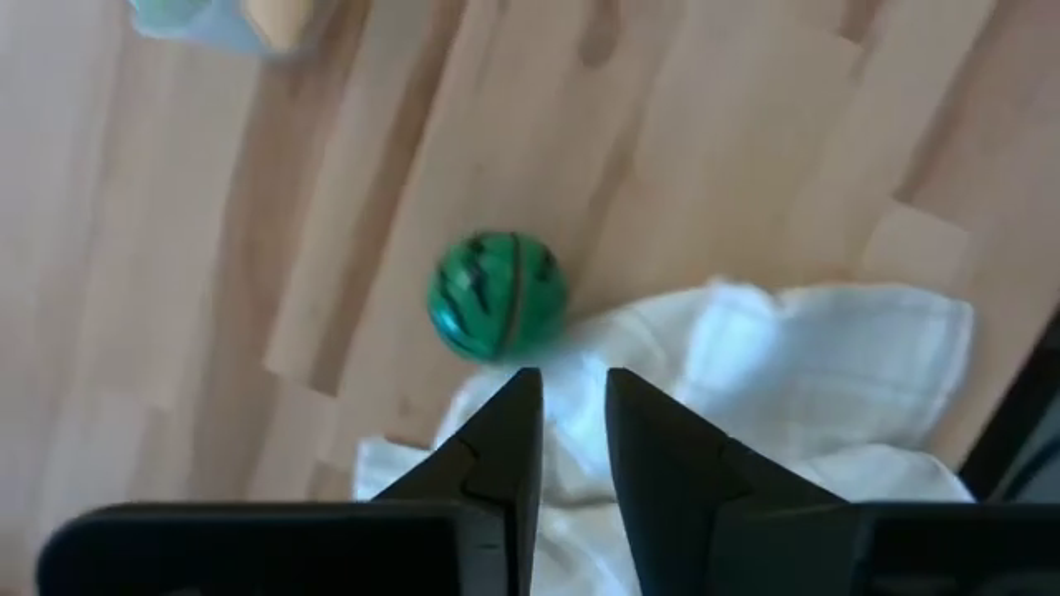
Which side is the white checked cloth near (819, 370) on compared to the striped green melon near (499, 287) in the image, right or left?
=> Right
Assess: is the striped green melon too wide for a finger spread of 0.04 meters? Answer yes or no.
=> Yes
